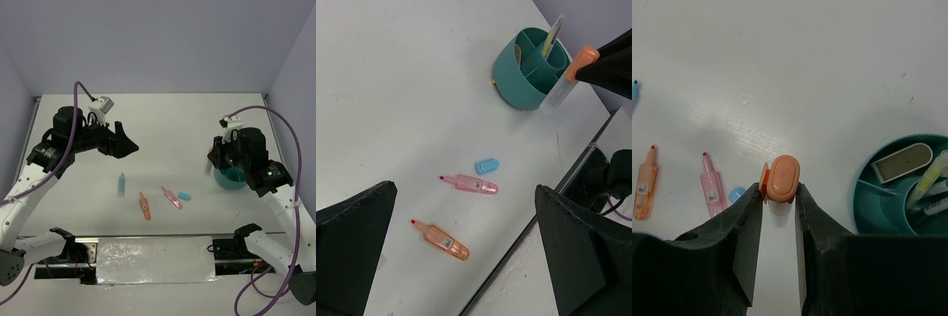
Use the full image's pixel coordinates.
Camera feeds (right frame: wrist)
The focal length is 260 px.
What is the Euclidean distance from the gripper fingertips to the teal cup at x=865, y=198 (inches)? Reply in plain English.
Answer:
Measured at the fingertips, my distance to the teal cup at x=865, y=198 is 8 inches.
